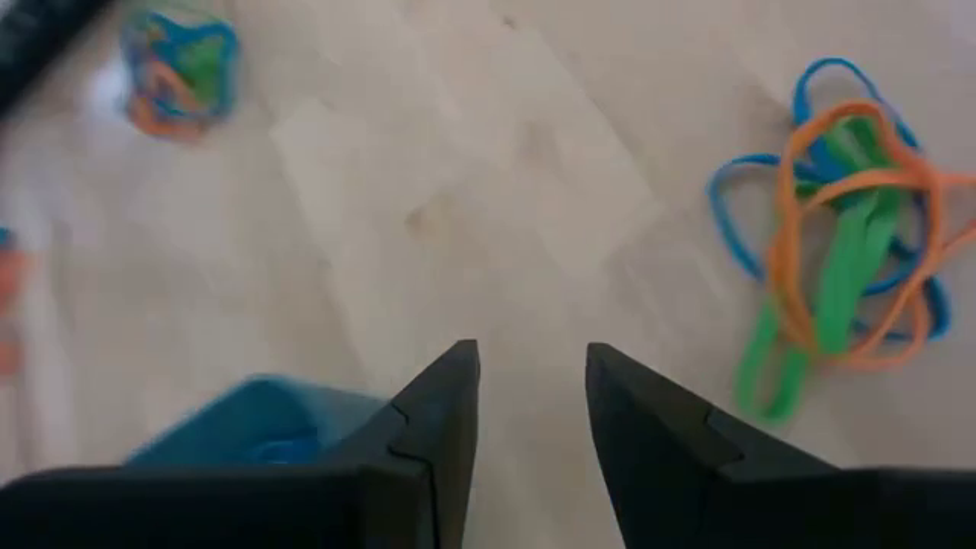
Side offset from my fingertips to the blue basket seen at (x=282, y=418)?
89 millimeters left
What vertical correction in the tool frame aligns the tool tip with the blue basket?
60 millimeters down
Ignoring left-right and up-down, how far ahead of the fingers along the tool axis is the blue basket?
59 millimeters
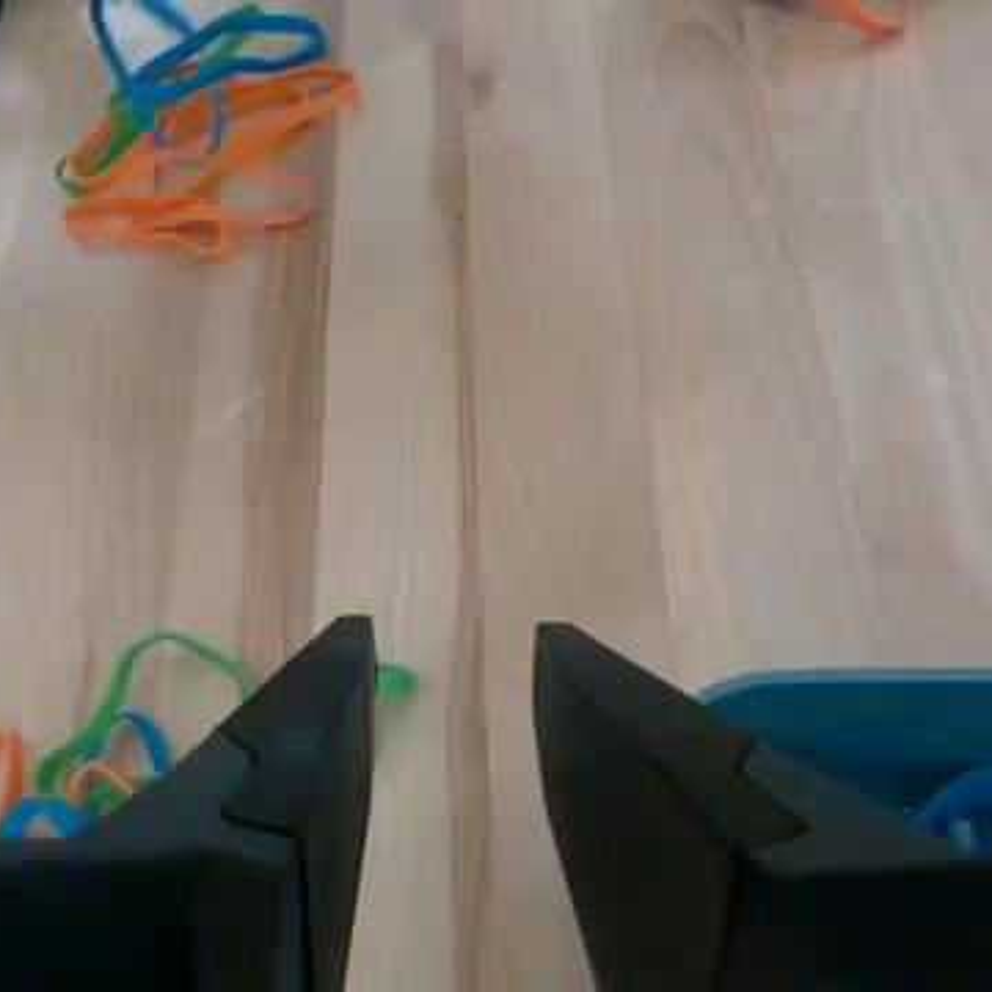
Side offset from my fingertips to the blue plastic tub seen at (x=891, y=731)?
82 millimeters right
What vertical correction in the tool frame aligns the tool tip with the blue plastic tub?
39 millimeters down
Ignoring left-right and up-down, how far ahead of the fingers along the tool axis is the blue plastic tub?
39 millimeters
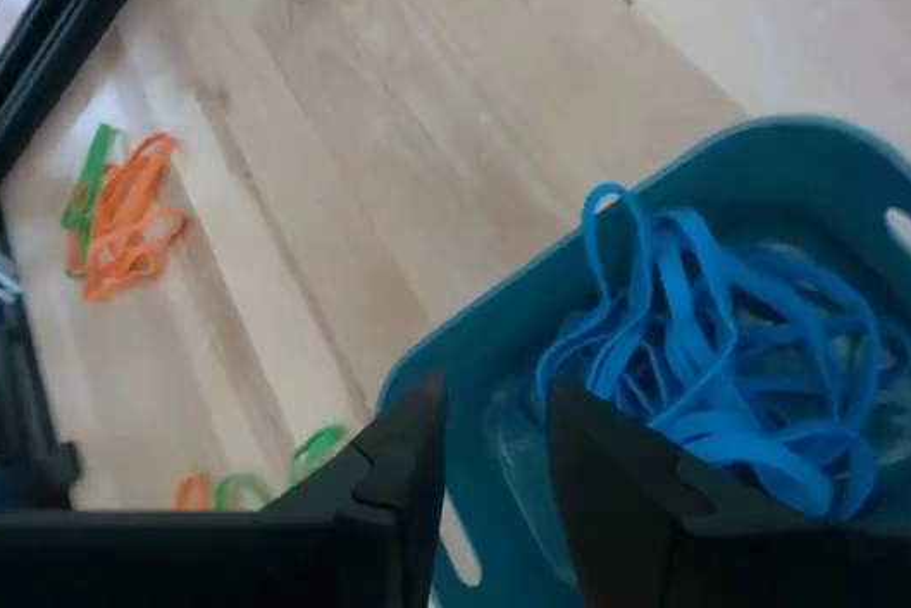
Side offset from my fingertips to the teal basket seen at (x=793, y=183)?
80 millimeters right
What vertical correction in the tool frame aligns the tool tip with the teal basket?
33 millimeters up
Ignoring left-right and up-down, how far ahead of the fingers along the tool axis is the teal basket?
51 millimeters
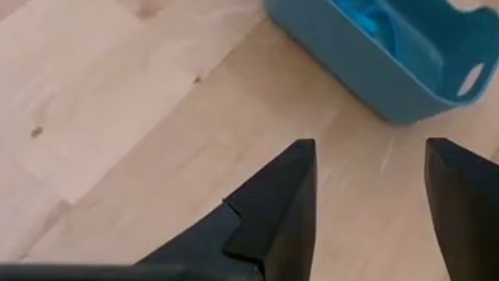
Side offset from my fingertips to the blue basket seen at (x=407, y=49)?
51 millimeters right
Ignoring left-right and up-down, how far ahead of the fingers along the tool axis is the blue basket seen at (x=407, y=49)?
251 millimeters
